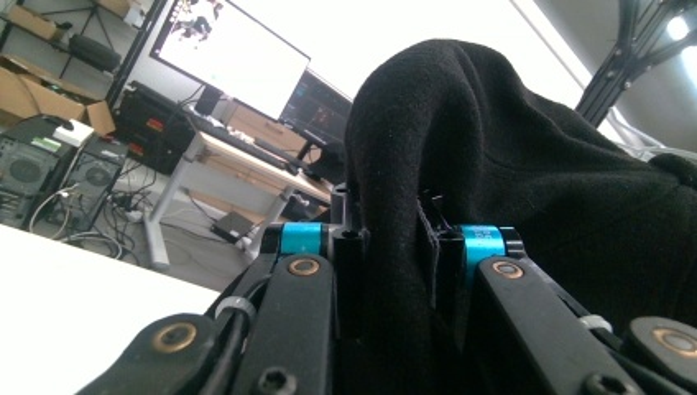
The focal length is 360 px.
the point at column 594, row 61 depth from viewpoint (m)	3.57
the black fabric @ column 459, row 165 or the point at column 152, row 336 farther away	black fabric @ column 459, row 165
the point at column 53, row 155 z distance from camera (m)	1.19
